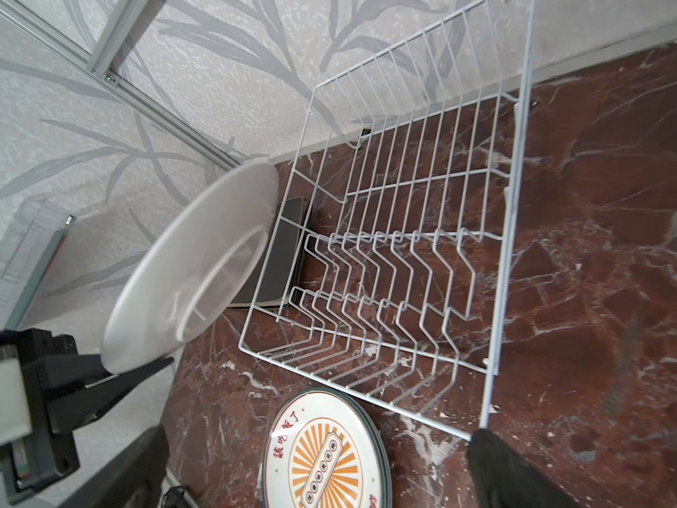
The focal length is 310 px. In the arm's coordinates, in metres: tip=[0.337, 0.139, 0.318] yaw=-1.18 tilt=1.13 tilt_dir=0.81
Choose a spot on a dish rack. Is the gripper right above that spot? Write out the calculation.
Dish rack: at (389, 316)
Going straight down, the gripper lands at: (513, 444)
Offset right in the image ~ -0.113 m
Offset up in the image ~ 0.153 m
Image right, in the arm's axes = (cos(yaw), sin(yaw)) = (cos(-1.18), sin(-1.18)) = (0.381, -0.925)
Image up, in the arm's axes = (-sin(yaw), cos(yaw)) = (0.925, 0.381)
Move = offset right * image right + offset up * image up = -0.113 * (0.381, -0.925) + 0.153 * (0.925, 0.381) = (0.098, 0.163) m
Target = tip + move = (0.337, 0.139) + (0.098, 0.163) = (0.435, 0.302) m
Distance to move = sqrt(0.098**2 + 0.163**2) = 0.190 m
Lined up (within 0.02 m)? 0.190 >= 0.02, so no
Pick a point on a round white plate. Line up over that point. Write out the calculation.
Round white plate: at (190, 276)
Going straight down, the gripper lands at: (513, 444)
Offset right in the image ~ -0.105 m
Offset up in the image ~ 0.091 m
Image right, in the arm's axes = (cos(yaw), sin(yaw)) = (cos(-1.18), sin(-1.18)) = (0.381, -0.925)
Image up, in the arm's axes = (-sin(yaw), cos(yaw)) = (0.925, 0.381)
Move = offset right * image right + offset up * image up = -0.105 * (0.381, -0.925) + 0.091 * (0.925, 0.381) = (0.044, 0.132) m
Target = tip + move = (0.337, 0.139) + (0.044, 0.132) = (0.381, 0.271) m
Distance to move = sqrt(0.044**2 + 0.132**2) = 0.139 m
Lined up before moving (within 0.02 m)? 0.139 >= 0.02, so no
